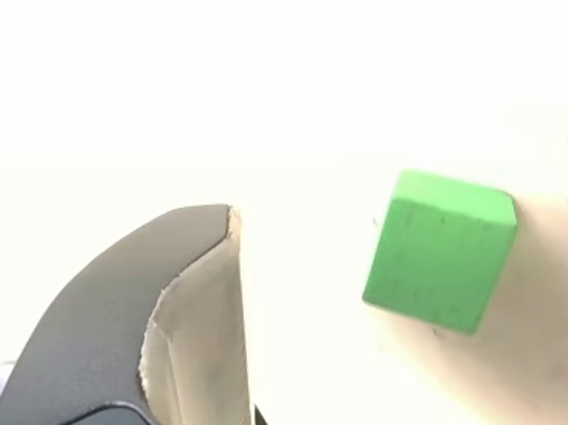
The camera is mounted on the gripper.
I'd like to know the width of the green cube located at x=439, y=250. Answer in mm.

40 mm.

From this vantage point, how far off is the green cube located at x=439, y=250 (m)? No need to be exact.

0.19 m.

